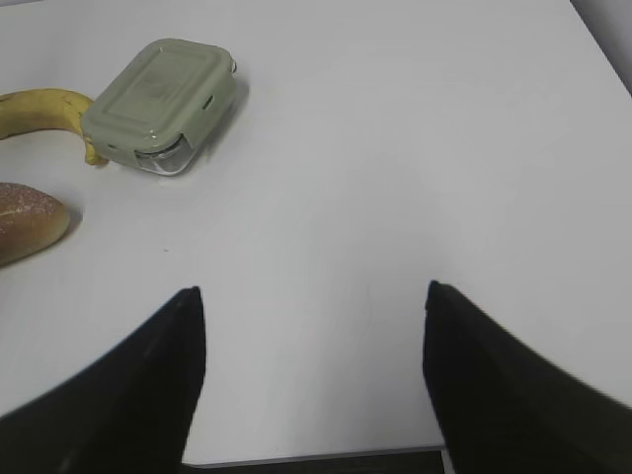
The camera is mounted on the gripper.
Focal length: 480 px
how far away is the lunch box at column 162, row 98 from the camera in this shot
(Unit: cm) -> 41.8 centimetres
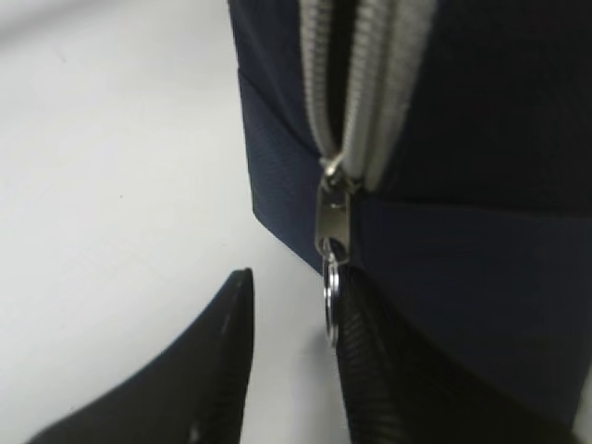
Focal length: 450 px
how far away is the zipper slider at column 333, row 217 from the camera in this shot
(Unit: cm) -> 10.1 centimetres
